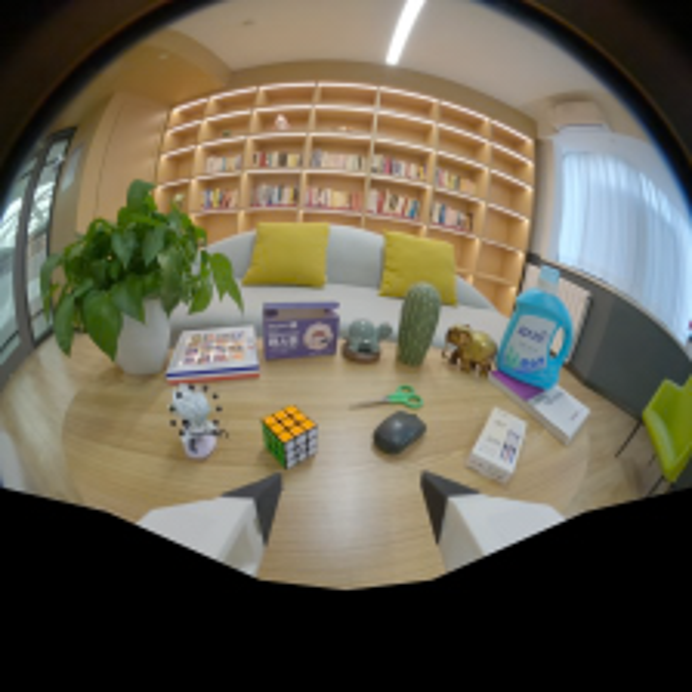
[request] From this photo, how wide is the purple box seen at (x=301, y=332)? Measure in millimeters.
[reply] approximately 155mm
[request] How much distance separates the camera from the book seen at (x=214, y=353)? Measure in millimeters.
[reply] approximately 506mm
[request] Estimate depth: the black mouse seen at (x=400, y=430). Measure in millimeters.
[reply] approximately 364mm
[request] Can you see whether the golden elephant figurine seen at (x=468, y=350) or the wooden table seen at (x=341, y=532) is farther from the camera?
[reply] the golden elephant figurine
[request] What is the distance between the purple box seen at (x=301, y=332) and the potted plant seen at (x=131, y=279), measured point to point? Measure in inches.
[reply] approximately 13.8in
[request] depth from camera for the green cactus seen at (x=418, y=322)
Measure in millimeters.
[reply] approximately 542mm
